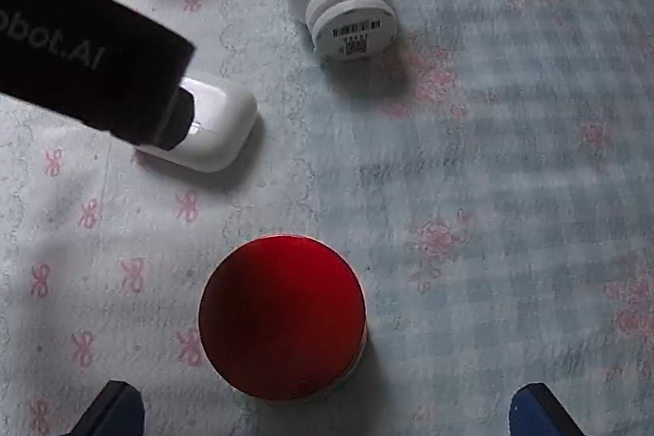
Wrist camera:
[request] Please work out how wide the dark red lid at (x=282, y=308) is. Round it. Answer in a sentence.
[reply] The real-world width of the dark red lid at (x=282, y=308) is close to 5 centimeters.
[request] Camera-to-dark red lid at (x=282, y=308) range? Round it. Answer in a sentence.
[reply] The distance between the camera and the dark red lid at (x=282, y=308) comes out to 14 centimeters.
